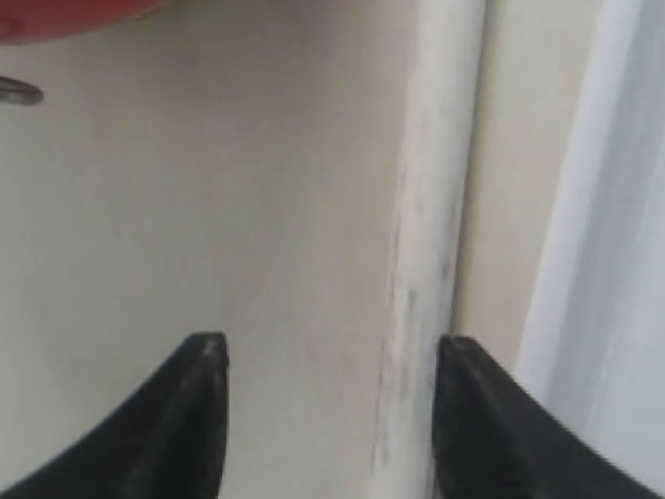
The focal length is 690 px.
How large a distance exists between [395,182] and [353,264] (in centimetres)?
2.2

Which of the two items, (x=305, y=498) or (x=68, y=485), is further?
(x=305, y=498)

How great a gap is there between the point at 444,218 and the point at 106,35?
0.10 metres

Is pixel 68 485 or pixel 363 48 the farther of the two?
pixel 363 48

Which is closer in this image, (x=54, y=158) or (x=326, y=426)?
(x=326, y=426)

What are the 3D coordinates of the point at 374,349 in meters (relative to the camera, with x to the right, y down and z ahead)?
(0.010, 0.023, 0.164)

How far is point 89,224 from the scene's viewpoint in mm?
190

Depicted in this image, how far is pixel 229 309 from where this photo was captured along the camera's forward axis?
0.580 feet

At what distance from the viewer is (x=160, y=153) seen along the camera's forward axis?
178 mm

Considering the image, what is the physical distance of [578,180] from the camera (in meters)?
0.13

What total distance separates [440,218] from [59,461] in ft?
0.31

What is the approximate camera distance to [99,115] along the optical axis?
184mm

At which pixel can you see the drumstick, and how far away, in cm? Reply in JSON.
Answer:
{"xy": [439, 176], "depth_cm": 15.1}

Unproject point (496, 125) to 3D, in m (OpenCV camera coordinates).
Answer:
(0.035, -0.026, 0.145)

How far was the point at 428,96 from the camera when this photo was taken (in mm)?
149

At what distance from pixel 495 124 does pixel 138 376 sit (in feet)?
0.38

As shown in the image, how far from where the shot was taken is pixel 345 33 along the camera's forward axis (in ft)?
0.51

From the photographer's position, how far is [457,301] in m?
0.15
